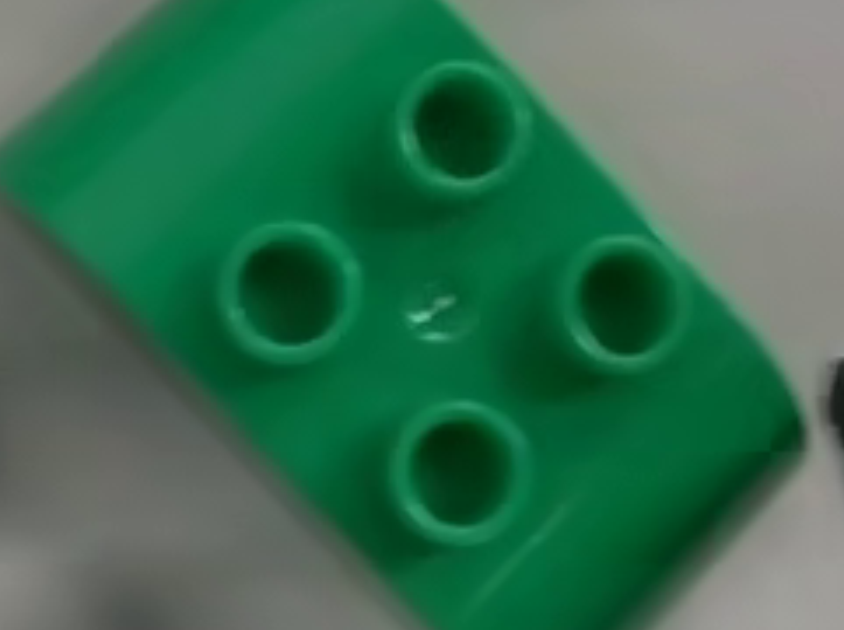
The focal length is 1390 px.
Operator: How much does the green block measure along its longest side? No need to be exact.
Robot: approx. 2 inches
Operator: The green block less wide than 3 inches?
Robot: yes
